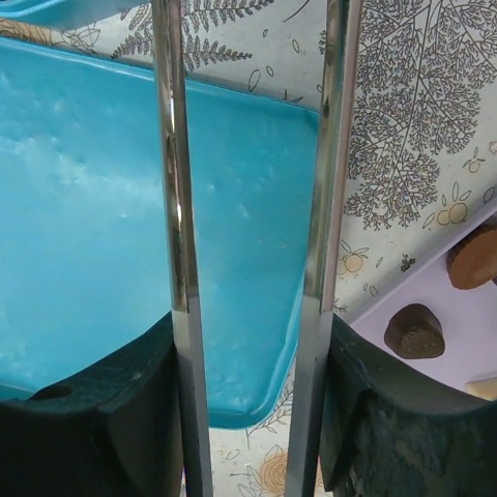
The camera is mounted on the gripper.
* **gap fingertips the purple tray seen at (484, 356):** 0.18 meters
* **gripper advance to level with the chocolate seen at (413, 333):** 0.04 meters
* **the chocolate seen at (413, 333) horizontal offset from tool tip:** 0.09 meters to the right
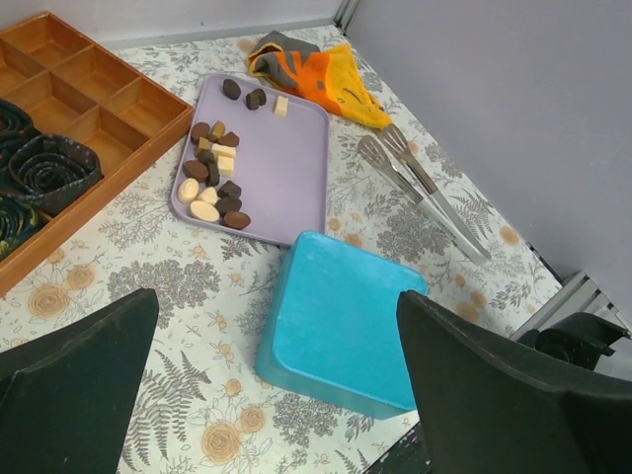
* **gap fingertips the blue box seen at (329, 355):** 0.33 meters
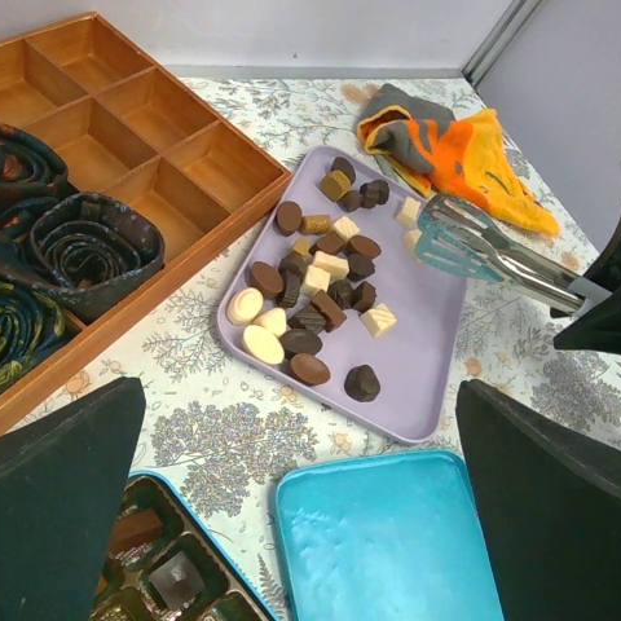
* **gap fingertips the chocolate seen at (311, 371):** 0.31 meters
